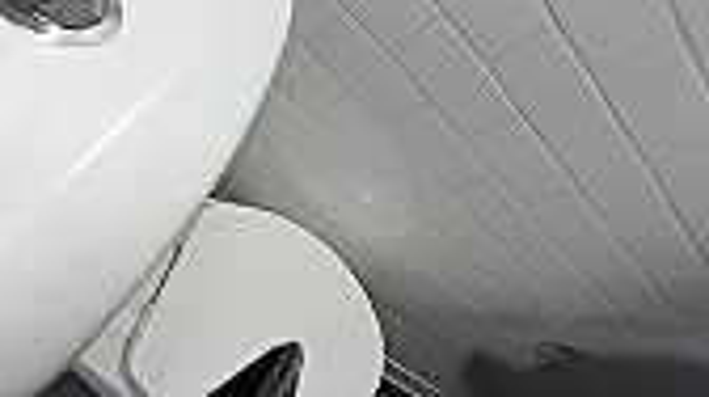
Along the viewing direction, how far away is the spot at (533,95)?

43.0 cm

Range to the spot at (571,276)?

66.4 cm

Give me the range from the camera to the spot at (381,154).

56.8 cm

What's the depth of the spot at (343,111) in this frame?

52.9 cm

What is the depth value of the spot at (225,272)?

60.4 cm

What's nearer the camera in this picture, the spot at (175,348) or the spot at (272,23)?

the spot at (272,23)

